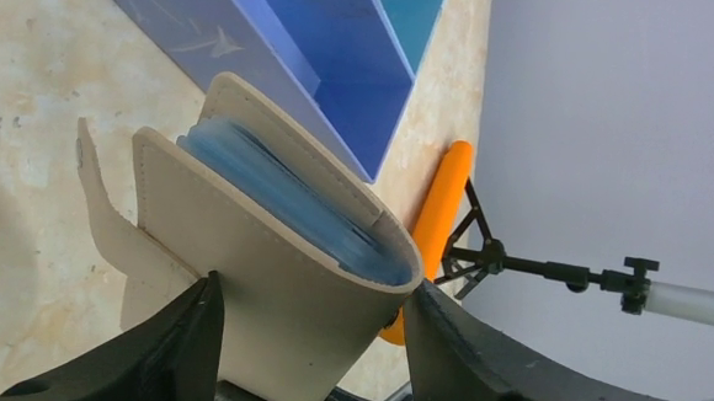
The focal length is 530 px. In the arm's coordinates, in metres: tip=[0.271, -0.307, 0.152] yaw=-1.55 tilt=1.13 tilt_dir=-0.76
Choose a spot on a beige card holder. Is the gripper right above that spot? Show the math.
Beige card holder: pixel (305, 311)
Going straight down, the gripper lands at: (44, 233)
Error right in the picture ≈ -0.018 m, ignoring height (the point only appears right of the landing spot because of the viewpoint)
Error up in the picture ≈ 0.000 m
Picture right, in the arm's axes = (cos(yaw), sin(yaw)) = (cos(-1.55), sin(-1.55)) = (0.021, -1.000)
Picture up, in the arm's axes = (-sin(yaw), cos(yaw)) = (1.000, 0.021)
Move = error right · picture right + error up · picture up = -0.018 · (0.021, -1.000) + 0.000 · (1.000, 0.021) = (0.000, 0.018) m
Target = tip + move = (0.271, -0.307) + (0.000, 0.018) = (0.271, -0.289) m
Distance to move = √(0.000² + 0.018²) = 0.018 m
Lined up (within 0.02 m)? 0.018 < 0.02, so yes
